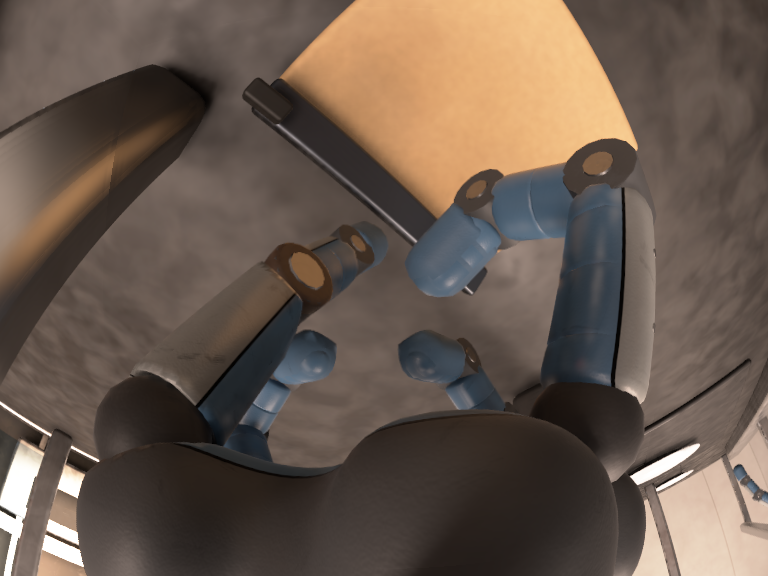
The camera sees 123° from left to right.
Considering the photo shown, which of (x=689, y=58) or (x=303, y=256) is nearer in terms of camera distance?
(x=303, y=256)

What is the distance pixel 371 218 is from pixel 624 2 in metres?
0.21

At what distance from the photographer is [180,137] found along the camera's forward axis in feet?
0.46

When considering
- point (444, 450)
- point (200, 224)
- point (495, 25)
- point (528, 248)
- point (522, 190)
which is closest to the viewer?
point (444, 450)

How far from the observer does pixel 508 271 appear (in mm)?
256

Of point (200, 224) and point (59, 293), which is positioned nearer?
point (200, 224)

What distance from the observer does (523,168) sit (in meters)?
0.17

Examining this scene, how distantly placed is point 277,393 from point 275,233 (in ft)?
0.36

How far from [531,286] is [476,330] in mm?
62

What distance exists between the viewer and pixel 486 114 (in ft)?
0.51

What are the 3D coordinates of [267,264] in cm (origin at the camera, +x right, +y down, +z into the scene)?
(-3.2, -0.7, 9.6)

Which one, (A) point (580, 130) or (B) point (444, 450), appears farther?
(A) point (580, 130)

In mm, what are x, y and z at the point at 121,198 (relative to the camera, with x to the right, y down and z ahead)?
(-101, -35, 109)

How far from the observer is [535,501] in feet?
0.09

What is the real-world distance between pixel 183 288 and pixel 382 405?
0.776 ft

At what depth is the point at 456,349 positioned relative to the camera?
0.15 metres

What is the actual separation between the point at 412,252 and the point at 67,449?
815 mm

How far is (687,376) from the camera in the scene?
1.375 feet

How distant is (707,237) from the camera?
237mm

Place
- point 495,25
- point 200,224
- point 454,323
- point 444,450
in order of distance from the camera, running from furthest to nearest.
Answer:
point 454,323 > point 200,224 > point 495,25 > point 444,450

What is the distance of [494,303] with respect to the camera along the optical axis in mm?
277

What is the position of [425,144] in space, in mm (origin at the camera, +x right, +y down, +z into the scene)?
(20, -71, 166)
